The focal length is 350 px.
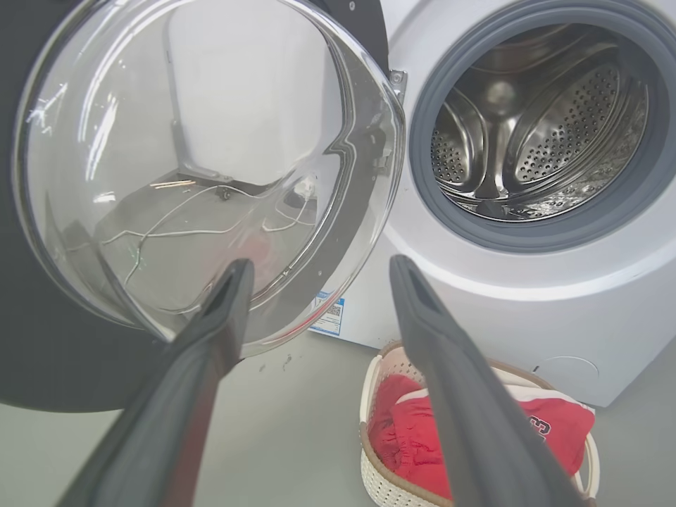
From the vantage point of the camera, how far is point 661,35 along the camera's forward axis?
35.3 centimetres

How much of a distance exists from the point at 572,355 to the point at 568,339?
0.043m

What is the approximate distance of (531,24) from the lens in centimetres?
38.4

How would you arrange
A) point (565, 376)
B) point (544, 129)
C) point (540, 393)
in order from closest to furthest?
point (540, 393) → point (565, 376) → point (544, 129)

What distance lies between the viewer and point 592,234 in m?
0.497

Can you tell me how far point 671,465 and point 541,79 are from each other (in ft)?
2.573

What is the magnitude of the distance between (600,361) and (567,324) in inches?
4.32

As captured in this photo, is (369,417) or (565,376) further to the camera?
(565,376)

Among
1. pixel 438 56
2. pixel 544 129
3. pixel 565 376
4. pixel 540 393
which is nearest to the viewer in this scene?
pixel 438 56

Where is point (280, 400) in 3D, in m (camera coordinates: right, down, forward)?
(-0.108, 0.275, 0.651)

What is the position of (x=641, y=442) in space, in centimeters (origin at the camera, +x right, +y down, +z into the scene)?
(57.0, 35.7, 63.2)

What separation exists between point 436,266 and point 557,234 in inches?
7.30

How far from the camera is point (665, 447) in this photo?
2.053 feet

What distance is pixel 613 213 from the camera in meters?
0.475

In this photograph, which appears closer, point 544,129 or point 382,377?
point 382,377

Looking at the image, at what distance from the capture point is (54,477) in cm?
51.3

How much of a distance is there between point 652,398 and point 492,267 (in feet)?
1.720

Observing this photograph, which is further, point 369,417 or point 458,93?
point 458,93

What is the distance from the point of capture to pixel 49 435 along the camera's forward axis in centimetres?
56.3

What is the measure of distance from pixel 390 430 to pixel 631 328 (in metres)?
0.418

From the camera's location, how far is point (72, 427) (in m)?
0.578

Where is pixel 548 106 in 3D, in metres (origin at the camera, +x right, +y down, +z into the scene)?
(0.459, -0.321, 0.738)

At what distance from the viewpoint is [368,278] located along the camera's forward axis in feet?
2.048
